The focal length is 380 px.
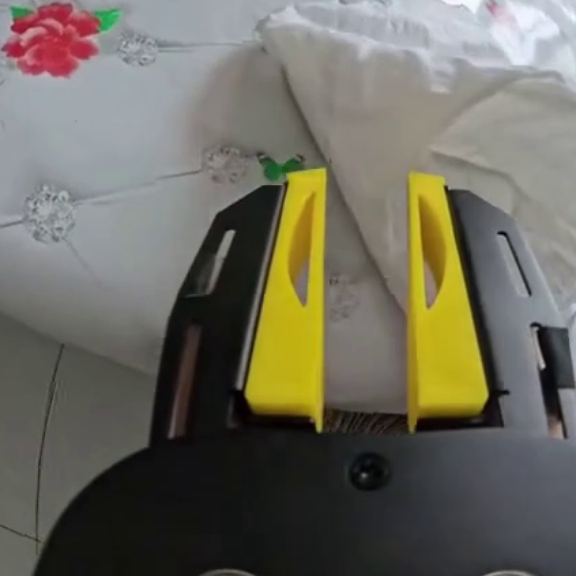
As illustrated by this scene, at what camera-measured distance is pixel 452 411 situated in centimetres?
6.6

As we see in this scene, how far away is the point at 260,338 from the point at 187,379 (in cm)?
1.7

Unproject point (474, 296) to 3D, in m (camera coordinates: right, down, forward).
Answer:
(0.040, 0.003, 0.078)

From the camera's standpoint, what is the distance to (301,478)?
56mm

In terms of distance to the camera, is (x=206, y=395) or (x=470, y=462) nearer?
(x=470, y=462)

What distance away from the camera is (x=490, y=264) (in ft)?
0.27

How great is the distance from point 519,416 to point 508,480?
16 mm

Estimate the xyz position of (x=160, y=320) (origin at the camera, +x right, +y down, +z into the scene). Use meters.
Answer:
(-0.073, 0.021, 0.222)

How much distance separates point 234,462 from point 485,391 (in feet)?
0.15

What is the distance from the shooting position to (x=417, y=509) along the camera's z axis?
50 millimetres

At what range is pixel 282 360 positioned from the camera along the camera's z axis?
3.04 inches

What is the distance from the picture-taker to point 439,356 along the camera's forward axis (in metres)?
0.07

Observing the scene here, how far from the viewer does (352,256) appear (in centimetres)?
26.6

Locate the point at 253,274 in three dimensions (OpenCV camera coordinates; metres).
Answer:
(-0.008, -0.003, 0.090)

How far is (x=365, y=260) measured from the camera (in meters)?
0.27

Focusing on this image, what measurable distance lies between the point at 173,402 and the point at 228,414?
0.01 metres

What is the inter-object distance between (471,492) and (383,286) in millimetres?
226

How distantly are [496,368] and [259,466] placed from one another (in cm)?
4.6

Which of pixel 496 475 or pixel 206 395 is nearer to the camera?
pixel 496 475

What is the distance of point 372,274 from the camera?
26.8cm
